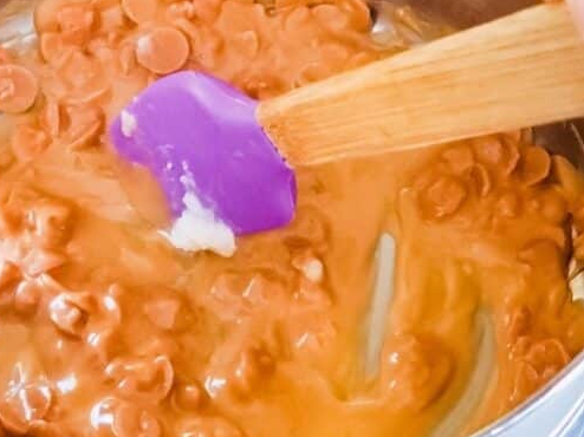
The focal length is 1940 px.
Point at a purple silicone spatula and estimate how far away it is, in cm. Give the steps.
Location: (206, 152)
Endpoints: (138, 95), (291, 219)
Apparent size = sqrt((291 - 138)^2 + (219 - 95)^2) = 197 px
Actual size: about 4.8 cm
Distance from the camera = focal length * actual size / apparent size = 1940 * 4.8 / 197 = 47.3 cm
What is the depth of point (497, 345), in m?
0.467
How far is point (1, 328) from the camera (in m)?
0.471
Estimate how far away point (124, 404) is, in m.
0.445
